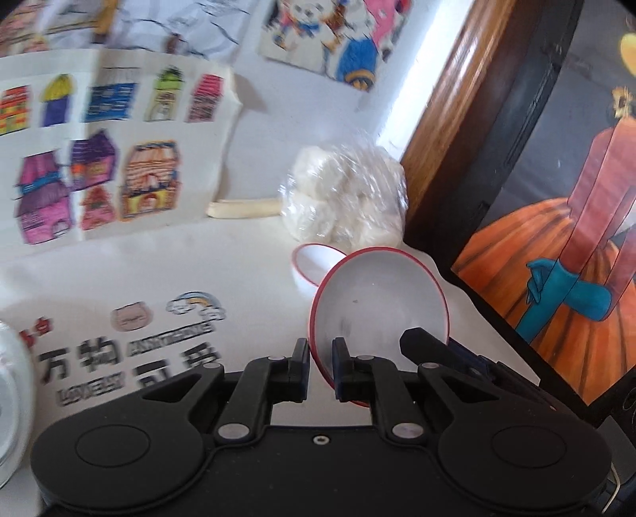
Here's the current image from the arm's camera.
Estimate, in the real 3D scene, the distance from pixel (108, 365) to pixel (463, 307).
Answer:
19.9 inches
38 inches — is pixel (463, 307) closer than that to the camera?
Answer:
Yes
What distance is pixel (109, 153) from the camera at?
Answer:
9.9 inches
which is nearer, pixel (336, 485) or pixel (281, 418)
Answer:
Pixel (336, 485)
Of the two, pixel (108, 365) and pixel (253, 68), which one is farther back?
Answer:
Pixel (253, 68)
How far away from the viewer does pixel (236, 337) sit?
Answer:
11.1 inches
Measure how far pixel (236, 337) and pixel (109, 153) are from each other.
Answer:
9.9 inches
